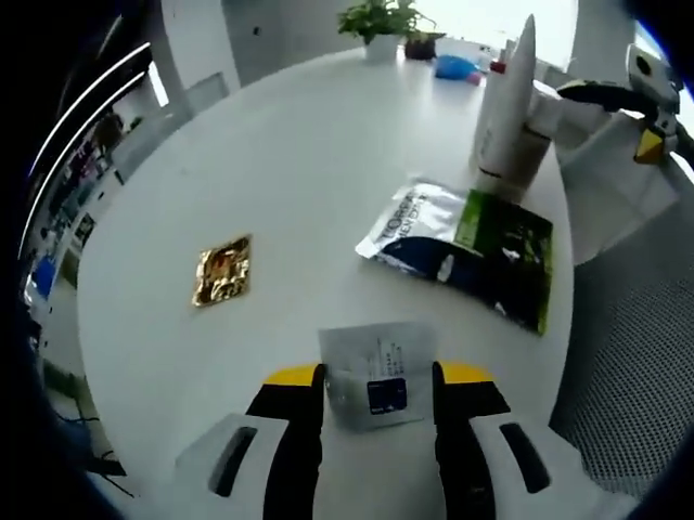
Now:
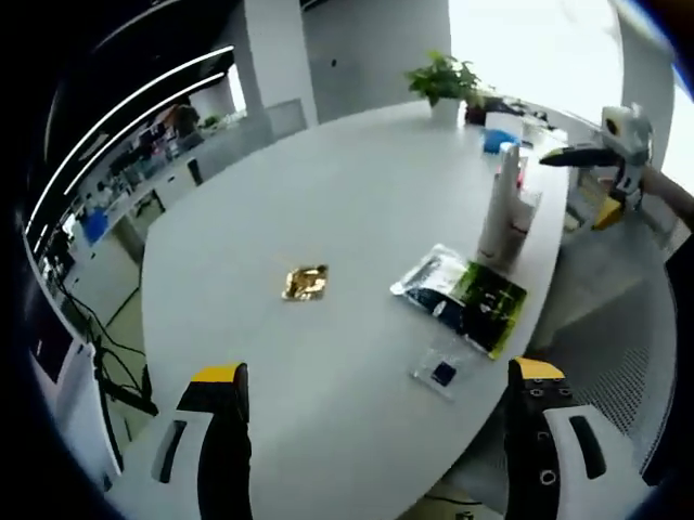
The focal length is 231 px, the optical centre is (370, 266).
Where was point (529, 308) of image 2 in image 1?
[560, 246]
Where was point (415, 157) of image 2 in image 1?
[355, 89]
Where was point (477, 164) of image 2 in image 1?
[430, 92]
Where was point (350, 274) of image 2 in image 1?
[285, 241]
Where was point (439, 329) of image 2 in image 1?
[450, 302]
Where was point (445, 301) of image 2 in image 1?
[451, 254]
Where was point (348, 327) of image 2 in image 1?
[298, 334]
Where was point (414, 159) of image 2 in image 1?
[354, 91]
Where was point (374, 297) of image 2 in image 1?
[330, 269]
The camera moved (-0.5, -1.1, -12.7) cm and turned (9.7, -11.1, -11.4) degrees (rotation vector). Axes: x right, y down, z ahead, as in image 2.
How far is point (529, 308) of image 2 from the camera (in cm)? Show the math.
In image 1: (560, 246)
Lens distortion: too large to triangulate
Depth ≈ 25.2 cm
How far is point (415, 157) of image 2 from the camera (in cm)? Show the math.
In image 1: (355, 89)
Lens distortion: too large to triangulate
Depth ≈ 58.1 cm
